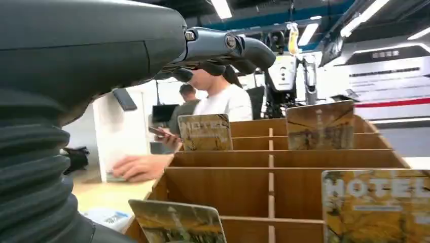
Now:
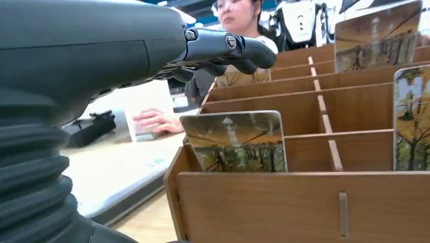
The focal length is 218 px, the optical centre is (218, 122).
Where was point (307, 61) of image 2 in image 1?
[267, 132]
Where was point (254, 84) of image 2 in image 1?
[216, 152]
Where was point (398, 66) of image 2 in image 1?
[341, 150]
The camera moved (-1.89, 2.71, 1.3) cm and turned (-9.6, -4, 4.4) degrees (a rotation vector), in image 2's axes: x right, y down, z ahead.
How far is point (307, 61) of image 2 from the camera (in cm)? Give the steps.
In image 1: (267, 132)
Lens distortion: small
With the camera's turn undone = (267, 132) rotated by (9.6, 4, -4.4) degrees = (283, 91)
Shift in y = 91 - 61 = 30 px
Pixels from centre = 91 - 122 = -31 px
Depth = (focal length * move down - pixels from centre * move ahead) / shift = (218 * 2.71 - (-31) * 1.3) / 30 = (590.78 - (-40.3)) / 30 = 631.08 / 30 = 21.0 cm
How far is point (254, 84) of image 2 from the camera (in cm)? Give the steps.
In image 1: (216, 152)
Lens distortion: small
With the camera's turn undone = (216, 152) rotated by (9.6, 4, -4.4) degrees = (232, 115)
Shift in y = 115 - 84 = 31 px
Pixels from centre = 115 - 122 = -7 px
Depth = (focal length * move down - pixels from centre * move ahead) / shift = (218 * 2.71 - (-7) * 1.3) / 31 = (590.78 - (-9.1)) / 31 = 599.88 / 31 = 19.4 cm
